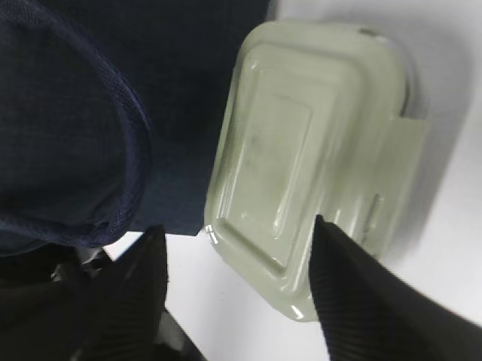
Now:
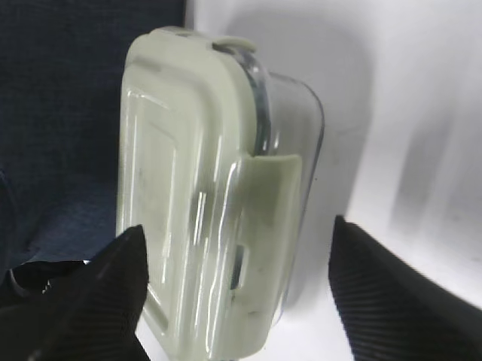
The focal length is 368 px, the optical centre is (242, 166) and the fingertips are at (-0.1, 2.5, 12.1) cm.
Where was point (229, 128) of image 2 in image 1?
[382, 94]
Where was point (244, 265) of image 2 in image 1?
[376, 211]
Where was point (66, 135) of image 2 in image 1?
[171, 106]
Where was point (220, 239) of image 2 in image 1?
[360, 189]
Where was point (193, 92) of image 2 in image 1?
[345, 65]
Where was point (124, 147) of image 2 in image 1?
[238, 117]
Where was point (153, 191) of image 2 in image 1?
[272, 154]
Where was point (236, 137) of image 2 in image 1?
[389, 99]
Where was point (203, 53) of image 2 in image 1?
[353, 36]
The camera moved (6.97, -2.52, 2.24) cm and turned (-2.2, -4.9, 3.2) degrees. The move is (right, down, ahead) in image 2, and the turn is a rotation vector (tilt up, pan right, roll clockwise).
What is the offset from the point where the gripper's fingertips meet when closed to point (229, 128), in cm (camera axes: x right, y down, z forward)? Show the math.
Match in image 1: (382, 94)
Lens distortion: small
Corrected for the turn = (382, 94) rotated by (2.2, 4.9, -3.2) degrees = (416, 67)
Disparity in x = 416 − 229 = 187 px
Pixels from centre = 416 − 242 = 174 px
Depth = (focal length × move right − pixels from centre × move ahead) ÷ disparity = (368 × 6.97 − 174 × 2.24) ÷ 187 = (2564.96 − 389.76) ÷ 187 = 2175.2 ÷ 187 = 11.6 cm
Right of the camera = (x − centre x) × depth ÷ focal length = (229 − 242) × 11.6 ÷ 368 = -0.4 cm
Down from the camera = (y − centre y) × depth ÷ focal length = (128 − 166) × 11.6 ÷ 368 = -1.2 cm
Offset = (right, down, depth) − fingertips = (-0.4, -1.2, 11.6) − (-0.1, 2.5, 12.1) = (-0.3, -3.7, -0.5) cm
Between the fingers? no
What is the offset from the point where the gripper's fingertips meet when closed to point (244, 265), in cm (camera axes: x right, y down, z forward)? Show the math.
Match in image 1: (376, 211)
Lens distortion: small
Corrected for the turn = (376, 211) rotated by (2.2, 4.9, -3.2) degrees = (414, 189)
Disparity in x = 414 − 244 = 170 px
Pixels from centre = 414 − 242 = 172 px
Depth = (focal length × move right − pixels from centre × move ahead) ÷ disparity = (368 × 6.97 − 172 × 2.24) ÷ 170 = (2564.96 − 385.28) ÷ 170 = 2179.68 ÷ 170 = 12.8 cm
Right of the camera = (x − centre x) × depth ÷ focal length = (244 − 242) × 12.8 ÷ 368 = 0.1 cm
Down from the camera = (y − centre y) × depth ÷ focal length = (265 − 166) × 12.8 ÷ 368 = 3.4 cm
Offset = (right, down, depth) − fingertips = (0.1, 3.4, 12.8) − (-0.1, 2.5, 12.1) = (0.2, 0.9, 0.7) cm
Between the fingers? maybe
